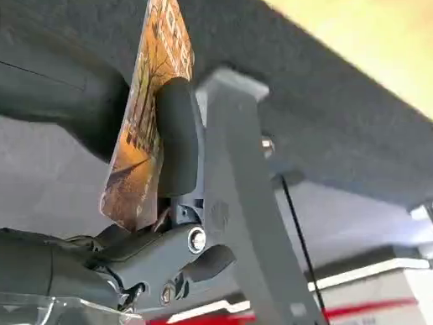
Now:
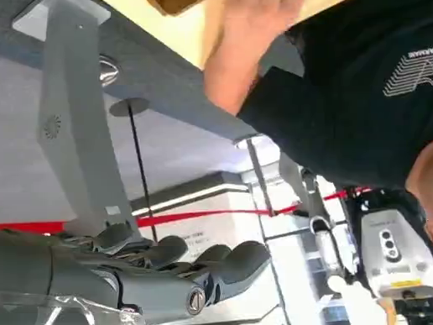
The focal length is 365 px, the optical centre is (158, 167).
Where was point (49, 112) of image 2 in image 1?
[216, 196]
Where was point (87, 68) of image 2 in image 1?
[251, 146]
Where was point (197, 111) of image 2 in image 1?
[362, 178]
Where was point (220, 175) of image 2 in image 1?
[390, 248]
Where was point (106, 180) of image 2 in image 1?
[286, 272]
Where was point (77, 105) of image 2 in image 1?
[245, 188]
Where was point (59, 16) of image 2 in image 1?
[217, 100]
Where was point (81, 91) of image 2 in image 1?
[248, 172]
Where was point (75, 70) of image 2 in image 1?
[239, 152]
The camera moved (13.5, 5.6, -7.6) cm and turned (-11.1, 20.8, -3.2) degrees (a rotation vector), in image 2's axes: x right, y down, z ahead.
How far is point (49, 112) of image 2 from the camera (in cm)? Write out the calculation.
Same point in image 1: (216, 196)
Lens distortion: small
Without the rotation = (216, 196) rotated by (11.1, -20.8, 3.2) degrees = (82, 124)
Disparity in x = 82 − 49 = 33 px
Pixels from centre = 82 − 158 = -76 px
Depth = (focal length × move right − pixels from centre × move ahead) ÷ disparity = (365 × 13.5 − (-76) × (-7.6)) ÷ 33 = (4927.5 − 577.6) ÷ 33 = 4349.9 ÷ 33 = 131.8 cm
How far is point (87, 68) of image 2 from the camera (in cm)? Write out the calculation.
Same point in image 1: (251, 146)
Lens distortion: small
Without the rotation = (251, 146) rotated by (11.1, -20.8, 3.2) degrees = (120, 76)
Disparity in x = 120 − 87 = 33 px
Pixels from centre = 120 − 158 = -38 px
Depth = (focal length × move right − pixels from centre × move ahead) ÷ disparity = (365 × 13.5 − (-38) × (-7.6)) ÷ 33 = (4927.5 − 288.8) ÷ 33 = 4638.7 ÷ 33 = 140.6 cm
